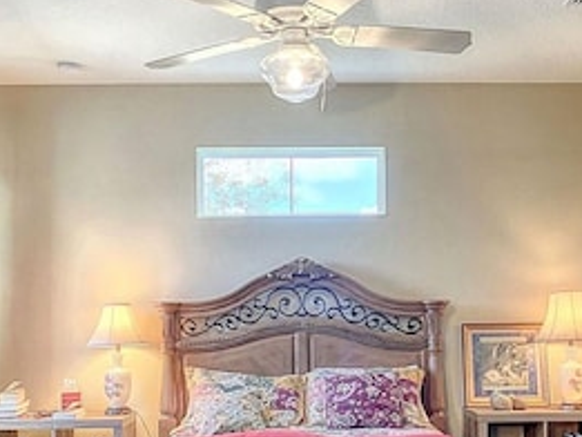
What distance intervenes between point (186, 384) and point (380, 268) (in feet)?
4.87

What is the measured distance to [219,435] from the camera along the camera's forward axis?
3.51 meters

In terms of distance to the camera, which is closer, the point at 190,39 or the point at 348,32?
the point at 348,32

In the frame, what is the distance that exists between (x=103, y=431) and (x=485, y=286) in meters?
2.68

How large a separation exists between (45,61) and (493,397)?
345cm

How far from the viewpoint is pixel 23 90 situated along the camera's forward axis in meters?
4.88

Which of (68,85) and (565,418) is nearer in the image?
(565,418)

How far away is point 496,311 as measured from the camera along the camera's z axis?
14.9 ft

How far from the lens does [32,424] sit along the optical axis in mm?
4095

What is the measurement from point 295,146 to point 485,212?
4.41 feet

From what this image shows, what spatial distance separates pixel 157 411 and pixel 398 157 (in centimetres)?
232

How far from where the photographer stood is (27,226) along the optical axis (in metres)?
4.73

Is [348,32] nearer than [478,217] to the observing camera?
Yes

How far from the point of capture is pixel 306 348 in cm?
437

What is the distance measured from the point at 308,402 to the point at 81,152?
7.35ft

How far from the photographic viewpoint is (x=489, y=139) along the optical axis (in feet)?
15.5

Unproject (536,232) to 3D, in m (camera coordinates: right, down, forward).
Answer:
(1.66, 0.11, 4.62)

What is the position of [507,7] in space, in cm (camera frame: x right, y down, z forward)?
(110, -102, 364)

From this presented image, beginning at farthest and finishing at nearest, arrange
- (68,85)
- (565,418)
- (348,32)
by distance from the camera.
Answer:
1. (68,85)
2. (565,418)
3. (348,32)

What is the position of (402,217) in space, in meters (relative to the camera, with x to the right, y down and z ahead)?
(0.76, 0.02, 4.65)

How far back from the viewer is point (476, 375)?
4.42 meters

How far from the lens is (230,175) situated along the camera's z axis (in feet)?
15.8

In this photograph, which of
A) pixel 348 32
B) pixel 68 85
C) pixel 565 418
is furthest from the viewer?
pixel 68 85
